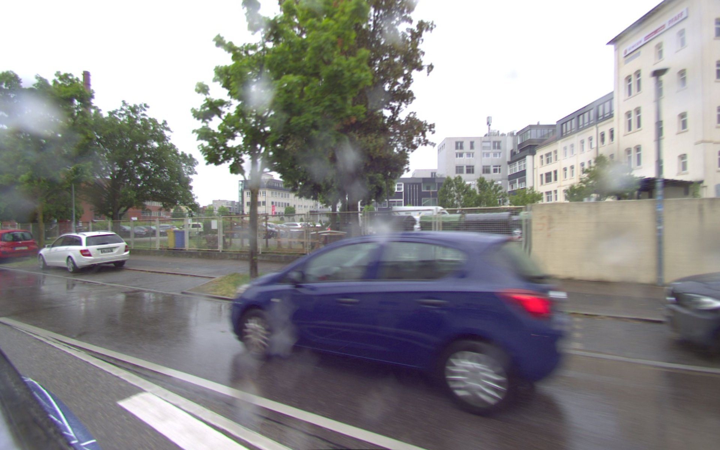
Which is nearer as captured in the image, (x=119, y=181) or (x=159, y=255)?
(x=159, y=255)

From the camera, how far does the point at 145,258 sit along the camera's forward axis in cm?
1866

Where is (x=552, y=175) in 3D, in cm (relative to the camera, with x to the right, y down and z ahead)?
(3672, -870, 6924)

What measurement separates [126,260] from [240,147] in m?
8.21

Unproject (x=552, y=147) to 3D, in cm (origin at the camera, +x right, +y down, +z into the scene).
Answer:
(3658, -1367, 6909)

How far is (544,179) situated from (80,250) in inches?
2983

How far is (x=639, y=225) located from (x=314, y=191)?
19.1 meters

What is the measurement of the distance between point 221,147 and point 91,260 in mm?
7711

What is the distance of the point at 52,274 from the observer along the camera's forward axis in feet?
46.0

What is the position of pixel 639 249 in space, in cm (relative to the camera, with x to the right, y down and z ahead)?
(649, 57, 852)

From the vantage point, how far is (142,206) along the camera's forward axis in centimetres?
3336

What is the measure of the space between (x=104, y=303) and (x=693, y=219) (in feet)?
57.8

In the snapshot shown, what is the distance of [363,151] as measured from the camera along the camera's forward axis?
13475 mm

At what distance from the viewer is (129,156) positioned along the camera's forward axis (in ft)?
83.8

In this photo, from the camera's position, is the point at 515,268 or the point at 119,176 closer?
the point at 515,268

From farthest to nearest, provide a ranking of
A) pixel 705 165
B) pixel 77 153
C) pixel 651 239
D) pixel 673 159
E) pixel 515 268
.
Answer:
1. pixel 673 159
2. pixel 705 165
3. pixel 77 153
4. pixel 651 239
5. pixel 515 268

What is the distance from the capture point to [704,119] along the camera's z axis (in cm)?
3074

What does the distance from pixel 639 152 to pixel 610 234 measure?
3845cm

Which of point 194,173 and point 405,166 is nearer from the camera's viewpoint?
point 405,166

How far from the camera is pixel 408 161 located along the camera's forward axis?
18.2 metres

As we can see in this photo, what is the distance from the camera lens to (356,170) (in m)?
16.3

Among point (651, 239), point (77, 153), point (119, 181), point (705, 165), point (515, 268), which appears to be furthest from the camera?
point (705, 165)

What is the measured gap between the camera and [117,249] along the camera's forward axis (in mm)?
14127
